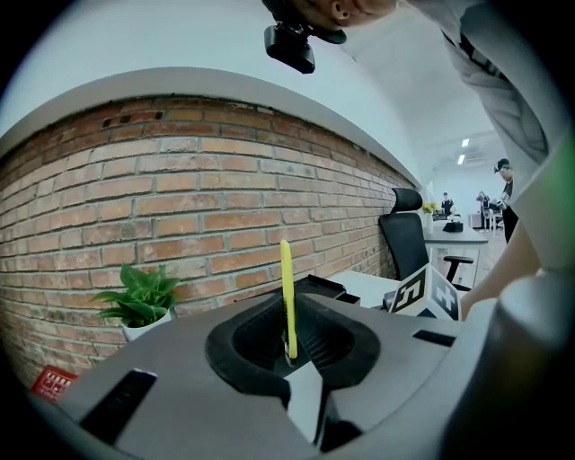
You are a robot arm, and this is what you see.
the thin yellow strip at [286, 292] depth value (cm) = 10.3
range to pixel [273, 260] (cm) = 44.3
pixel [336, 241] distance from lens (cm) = 61.0
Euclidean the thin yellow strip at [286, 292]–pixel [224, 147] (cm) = 45.5
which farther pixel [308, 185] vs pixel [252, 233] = pixel [308, 185]
